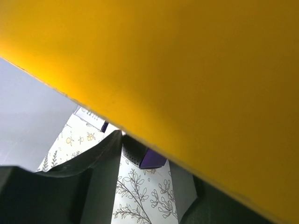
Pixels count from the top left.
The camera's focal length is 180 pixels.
range to the purple-ended box located at (150, 157) from gripper tips (mm): 22
